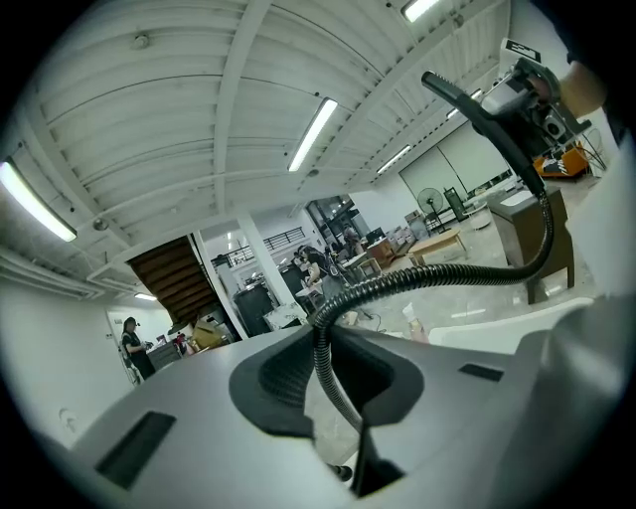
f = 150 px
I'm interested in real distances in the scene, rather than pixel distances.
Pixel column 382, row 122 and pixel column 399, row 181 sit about 10.1 ft from each other.
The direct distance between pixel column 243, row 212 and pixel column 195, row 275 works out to 6.1 ft.
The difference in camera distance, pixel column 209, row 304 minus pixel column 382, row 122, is 3.2 ft.
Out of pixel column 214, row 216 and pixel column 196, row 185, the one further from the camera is pixel column 214, row 216.
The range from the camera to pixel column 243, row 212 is 8.3 ft.
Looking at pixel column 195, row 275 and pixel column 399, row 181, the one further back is pixel column 399, row 181.
